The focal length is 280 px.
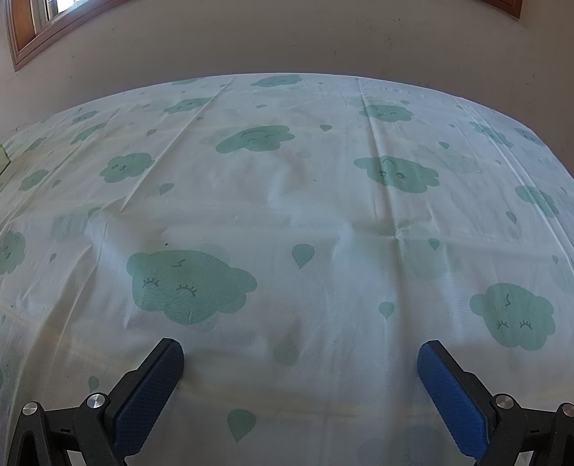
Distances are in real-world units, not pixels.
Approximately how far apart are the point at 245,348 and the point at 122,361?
62 millimetres

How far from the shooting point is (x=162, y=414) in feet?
0.291

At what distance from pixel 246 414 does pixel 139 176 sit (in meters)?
0.195

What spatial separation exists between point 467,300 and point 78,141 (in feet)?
1.447

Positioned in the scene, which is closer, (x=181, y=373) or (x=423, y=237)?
(x=181, y=373)

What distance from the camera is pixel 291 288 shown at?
129 millimetres

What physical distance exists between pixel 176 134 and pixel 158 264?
16.1 centimetres

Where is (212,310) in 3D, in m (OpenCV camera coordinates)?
(-0.035, 0.036, 0.122)

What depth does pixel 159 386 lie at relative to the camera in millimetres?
82

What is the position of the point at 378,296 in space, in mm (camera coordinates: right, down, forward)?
(43, 30, 124)

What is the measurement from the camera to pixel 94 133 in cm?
29.0

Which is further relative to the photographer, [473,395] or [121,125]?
[121,125]

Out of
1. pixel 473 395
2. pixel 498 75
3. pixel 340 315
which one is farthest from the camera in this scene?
pixel 498 75

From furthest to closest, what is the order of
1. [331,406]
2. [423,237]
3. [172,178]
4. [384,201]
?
1. [172,178]
2. [384,201]
3. [423,237]
4. [331,406]

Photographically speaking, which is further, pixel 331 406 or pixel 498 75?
pixel 498 75

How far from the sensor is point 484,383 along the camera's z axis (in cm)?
8.9

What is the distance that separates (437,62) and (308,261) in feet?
2.008

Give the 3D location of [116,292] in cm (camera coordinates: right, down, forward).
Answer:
(-9.5, 3.0, 12.9)

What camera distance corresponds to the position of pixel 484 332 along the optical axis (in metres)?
0.106

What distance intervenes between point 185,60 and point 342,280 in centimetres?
67.8

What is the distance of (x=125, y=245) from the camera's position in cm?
15.2

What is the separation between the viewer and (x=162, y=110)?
30.1 cm

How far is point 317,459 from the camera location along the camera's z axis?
0.077 metres
